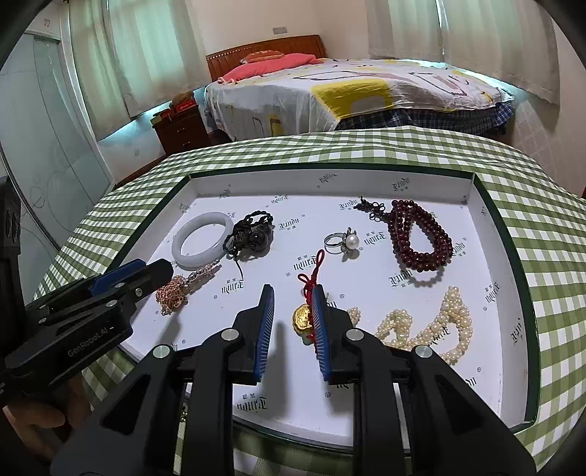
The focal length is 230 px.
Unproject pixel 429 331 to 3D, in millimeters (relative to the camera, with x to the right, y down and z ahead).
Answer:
(83, 58, 110)

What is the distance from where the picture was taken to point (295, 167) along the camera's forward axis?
0.22 m

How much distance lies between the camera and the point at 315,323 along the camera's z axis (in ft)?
0.32

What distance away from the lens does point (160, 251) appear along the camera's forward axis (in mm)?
217

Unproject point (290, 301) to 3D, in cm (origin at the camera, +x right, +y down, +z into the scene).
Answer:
(-0.2, 4.4, 15.0)

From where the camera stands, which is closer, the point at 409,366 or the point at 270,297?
the point at 409,366

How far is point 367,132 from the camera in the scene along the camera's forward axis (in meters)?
0.37

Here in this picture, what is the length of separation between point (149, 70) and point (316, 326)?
2.52m

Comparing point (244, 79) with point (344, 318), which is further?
point (244, 79)

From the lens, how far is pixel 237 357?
69mm

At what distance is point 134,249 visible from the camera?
0.19m

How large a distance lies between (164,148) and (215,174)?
6.517ft

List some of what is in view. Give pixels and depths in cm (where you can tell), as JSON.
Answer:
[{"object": "white bangle", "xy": [203, 238]}, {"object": "red knotted cord", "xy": [302, 319]}, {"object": "pearl ring", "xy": [346, 244]}, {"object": "pearl strand", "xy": [429, 326]}, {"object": "black corded pendant", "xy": [253, 233], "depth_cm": 18.4}, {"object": "green checked tablecloth", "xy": [531, 176]}]

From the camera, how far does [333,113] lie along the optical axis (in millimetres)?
421

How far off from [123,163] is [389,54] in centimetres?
280.8

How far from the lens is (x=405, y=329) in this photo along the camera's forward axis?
0.367ft

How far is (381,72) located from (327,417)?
3.044ft

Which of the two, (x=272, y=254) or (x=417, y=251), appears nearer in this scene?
(x=417, y=251)
